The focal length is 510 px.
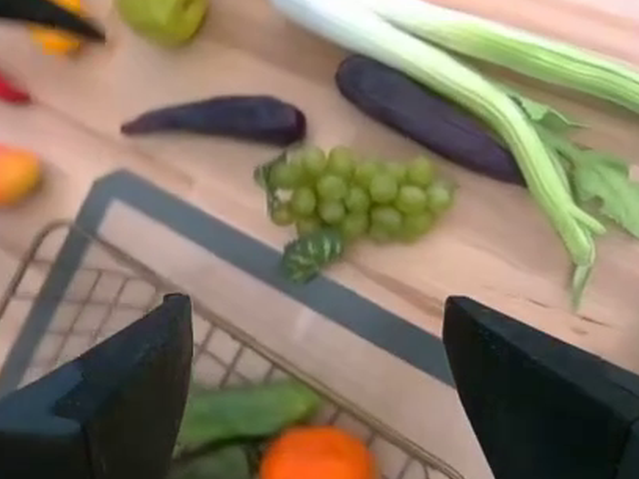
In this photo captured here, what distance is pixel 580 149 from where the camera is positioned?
351 mm

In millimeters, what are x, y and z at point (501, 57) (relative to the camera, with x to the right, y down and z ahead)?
(119, -120, 343)

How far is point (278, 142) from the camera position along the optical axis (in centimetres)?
38.1

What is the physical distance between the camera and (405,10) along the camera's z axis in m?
0.36

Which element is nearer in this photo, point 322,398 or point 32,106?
point 322,398

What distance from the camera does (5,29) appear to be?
48.5 cm

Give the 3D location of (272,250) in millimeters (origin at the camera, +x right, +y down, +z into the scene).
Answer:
(-37, 8, 392)

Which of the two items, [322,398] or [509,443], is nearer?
[509,443]

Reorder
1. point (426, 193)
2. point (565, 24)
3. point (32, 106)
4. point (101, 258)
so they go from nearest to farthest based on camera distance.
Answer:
1. point (426, 193)
2. point (565, 24)
3. point (101, 258)
4. point (32, 106)

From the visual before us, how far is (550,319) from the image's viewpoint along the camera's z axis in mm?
345

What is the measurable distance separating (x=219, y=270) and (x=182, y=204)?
65 millimetres

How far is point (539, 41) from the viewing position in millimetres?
340

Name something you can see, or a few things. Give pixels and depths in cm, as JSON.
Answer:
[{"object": "basket", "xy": [93, 280], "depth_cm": 42.4}]

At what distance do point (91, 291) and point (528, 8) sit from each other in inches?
16.04

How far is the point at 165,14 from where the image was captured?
1.255 feet

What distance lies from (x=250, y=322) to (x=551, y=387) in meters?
0.33

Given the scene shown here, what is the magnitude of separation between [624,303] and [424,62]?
202 mm

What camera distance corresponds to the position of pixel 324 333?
375 millimetres
